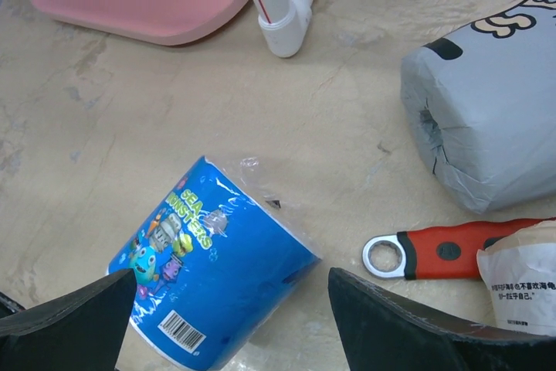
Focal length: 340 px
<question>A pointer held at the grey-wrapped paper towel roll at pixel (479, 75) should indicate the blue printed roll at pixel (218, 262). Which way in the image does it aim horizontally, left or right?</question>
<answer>left</answer>
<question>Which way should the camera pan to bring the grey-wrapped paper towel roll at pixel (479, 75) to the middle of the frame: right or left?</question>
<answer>right</answer>
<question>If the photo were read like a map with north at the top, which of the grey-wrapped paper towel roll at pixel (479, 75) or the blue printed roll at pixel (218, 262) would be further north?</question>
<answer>the grey-wrapped paper towel roll</answer>
